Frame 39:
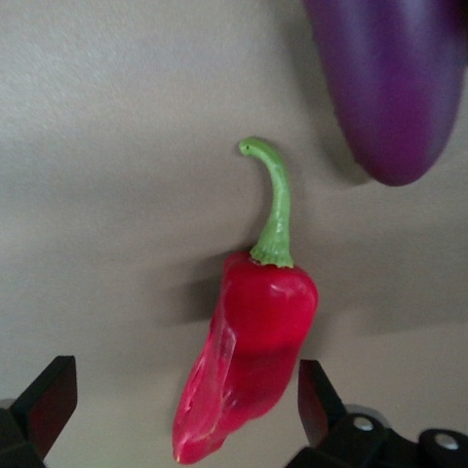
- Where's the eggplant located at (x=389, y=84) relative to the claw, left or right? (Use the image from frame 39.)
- right
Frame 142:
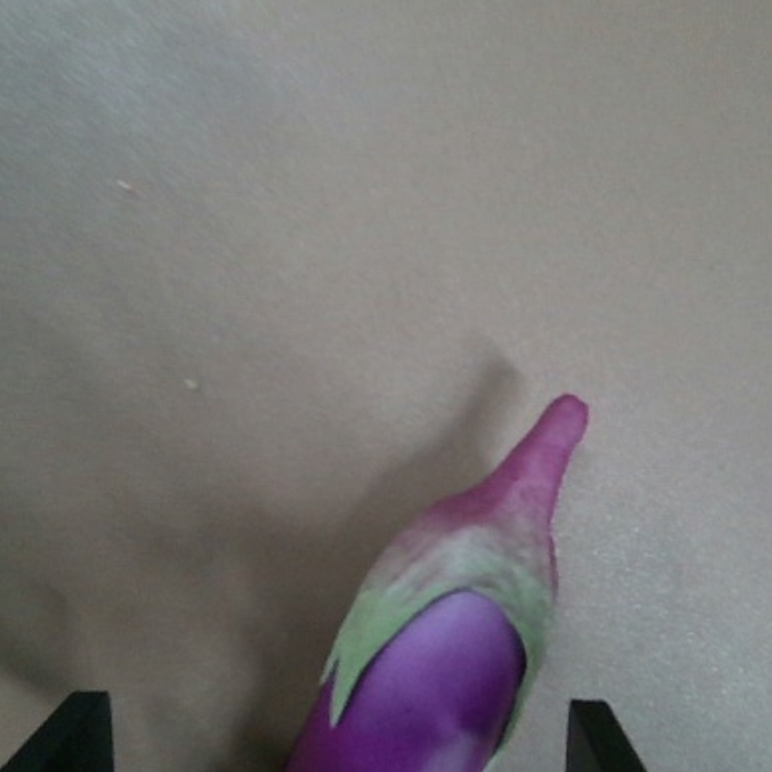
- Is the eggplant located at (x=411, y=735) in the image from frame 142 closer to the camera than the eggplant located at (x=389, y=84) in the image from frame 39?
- no
